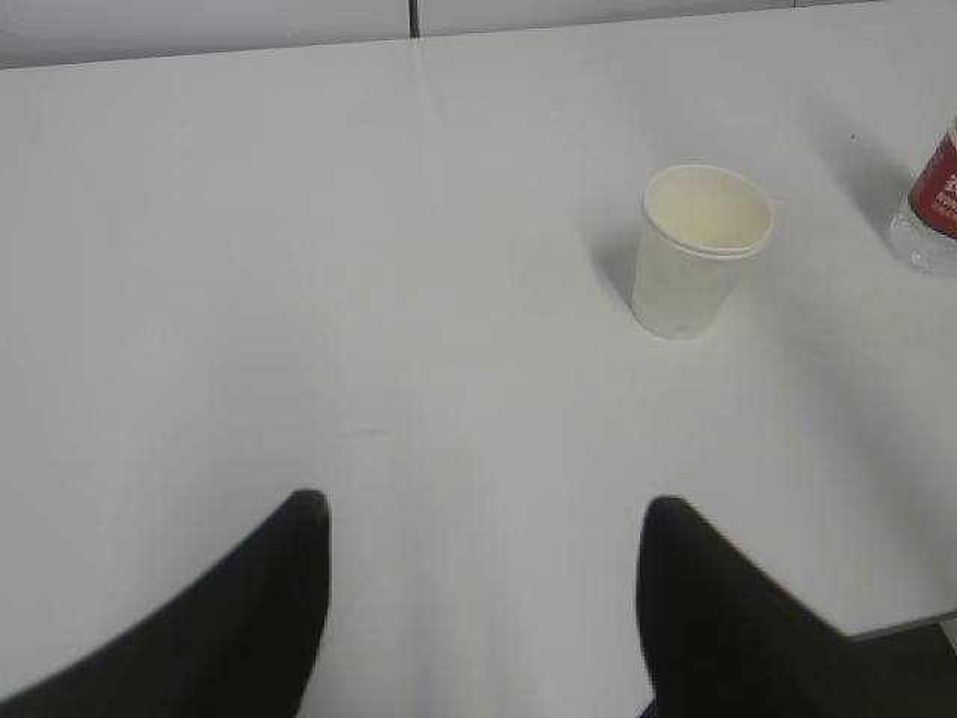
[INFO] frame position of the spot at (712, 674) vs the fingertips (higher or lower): lower
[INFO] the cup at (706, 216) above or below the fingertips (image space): above
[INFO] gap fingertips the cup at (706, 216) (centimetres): 32.6
